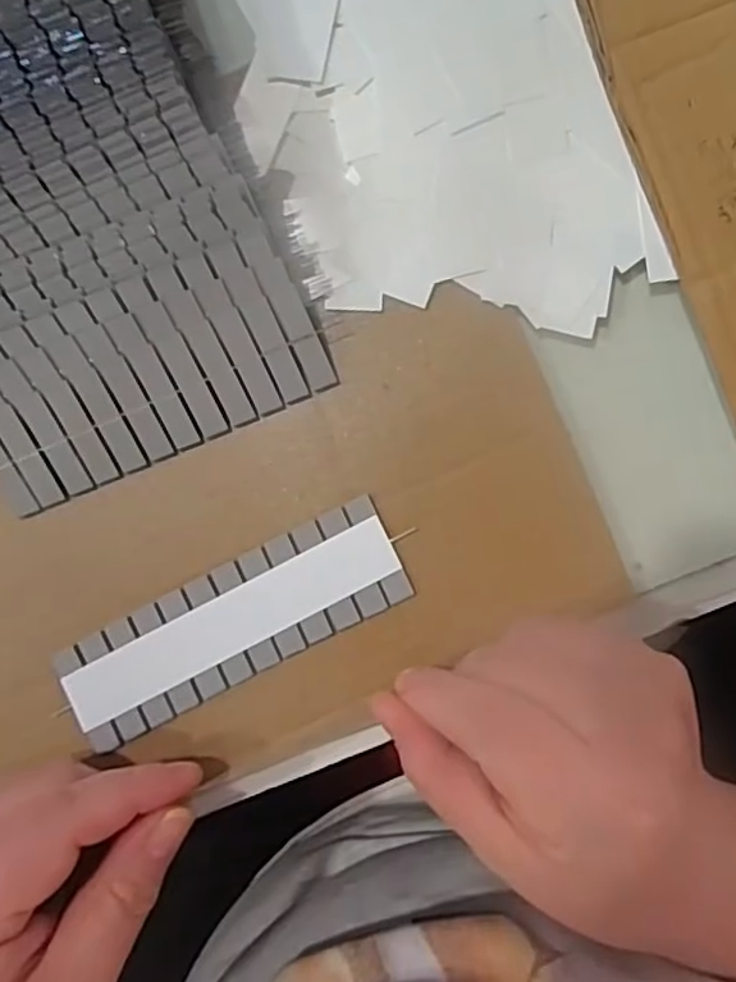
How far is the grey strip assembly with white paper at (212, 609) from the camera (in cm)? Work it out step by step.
Opposite edges: (69, 709), (394, 539)
Physical span: about 13.0 cm
Span in pixels = sqrt((394 - 69)^2 + (709 - 539)^2) = 367 px
Focal length: about 730 px
Distance from the camera = focal length * physical span / span in pixels = 730 * 13.0 / 367 = 25.9 cm
